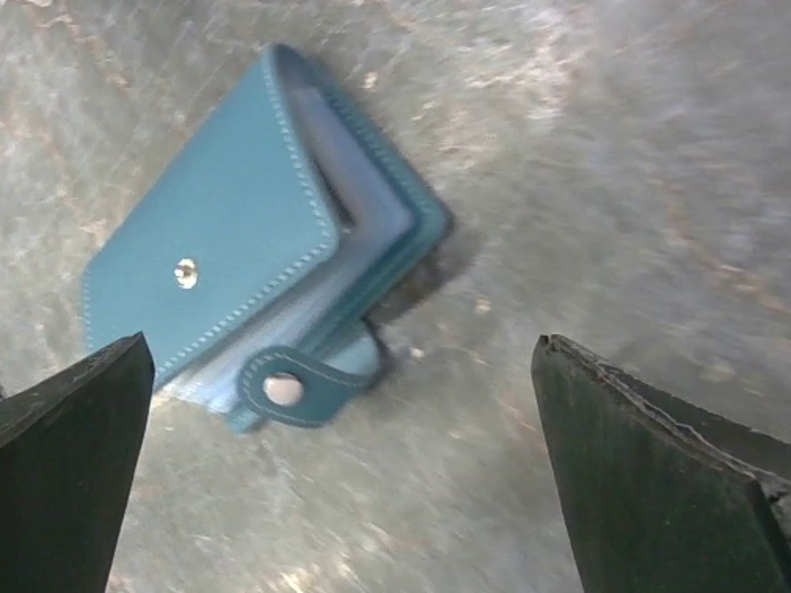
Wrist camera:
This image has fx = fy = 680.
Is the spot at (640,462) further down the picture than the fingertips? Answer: yes
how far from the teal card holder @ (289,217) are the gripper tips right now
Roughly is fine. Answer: roughly 4 centimetres
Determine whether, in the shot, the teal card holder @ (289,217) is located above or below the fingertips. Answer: above
